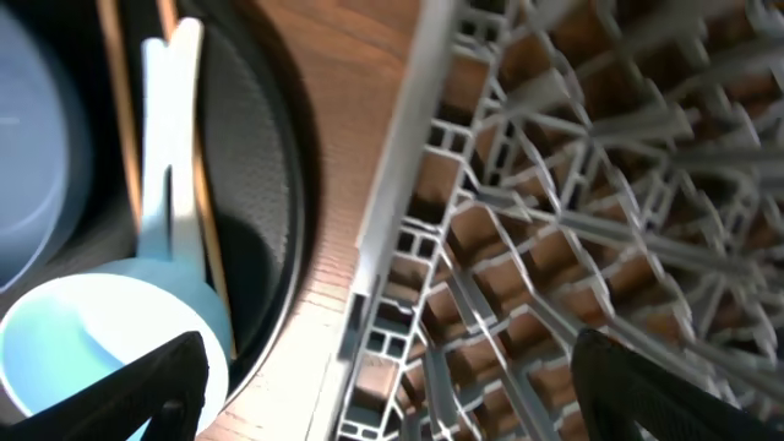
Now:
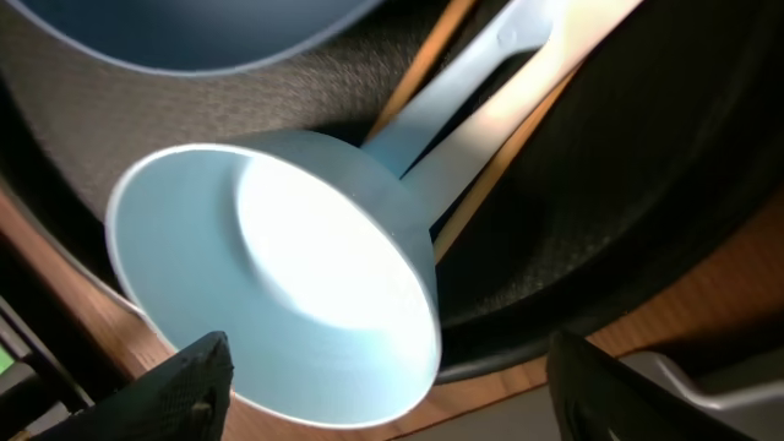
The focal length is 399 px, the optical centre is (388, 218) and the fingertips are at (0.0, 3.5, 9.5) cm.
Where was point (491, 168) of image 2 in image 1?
[203, 222]
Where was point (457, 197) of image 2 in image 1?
[202, 248]
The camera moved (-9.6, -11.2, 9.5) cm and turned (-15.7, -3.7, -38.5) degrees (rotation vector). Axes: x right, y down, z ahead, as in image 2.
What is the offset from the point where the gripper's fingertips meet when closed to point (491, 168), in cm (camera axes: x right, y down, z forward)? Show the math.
Match in image 1: (203, 222)
Lens distortion: small
Without the rotation = (203, 222) rotated by (15.7, 3.7, 38.5) degrees = (295, 4)
Parallax in x = 295 - 491 = -196 px
Pixels from centre = 295 - 388 = -93 px
Depth = (focal length · move right - pixels from centre · move ahead) / parallax = (399 · (-9.6) - (-93) · 9.5) / (-196) = (-3830.4 - (-883.5)) / (-196) = -2946.9 / (-196) = 15.0 cm
Right of the camera = (x - centre x) · depth / focal length = (491 - 388) · 15.0 / 399 = 3.9 cm
Down from the camera = (y - centre y) · depth / focal length = (168 - 218) · 15.0 / 399 = -1.9 cm
Offset = (right, down, depth) - fingertips = (3.9, -1.9, 15.0) - (0.0, 3.5, 9.5) = (3.9, -5.4, 5.5) cm
Would the fingertips close on that exact spot? no
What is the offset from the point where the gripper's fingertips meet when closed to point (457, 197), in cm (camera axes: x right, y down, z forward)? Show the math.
Match in image 1: (202, 248)
Lens distortion: small
Without the rotation = (202, 248) rotated by (15.7, 3.7, 38.5) degrees = (280, 27)
Parallax in x = 280 - 457 = -177 px
Pixels from centre = 280 - 388 = -108 px
Depth = (focal length · move right - pixels from centre · move ahead) / parallax = (399 · (-9.6) - (-108) · 9.5) / (-177) = (-3830.4 - (-1026)) / (-177) = -2804.4 / (-177) = 15.8 cm
Right of the camera = (x - centre x) · depth / focal length = (457 - 388) · 15.8 / 399 = 2.7 cm
Down from the camera = (y - centre y) · depth / focal length = (197 - 218) · 15.8 / 399 = -0.8 cm
Offset = (right, down, depth) - fingertips = (2.7, -0.8, 15.8) - (0.0, 3.5, 9.5) = (2.7, -4.3, 6.3) cm
Would the fingertips close on that exact spot? no
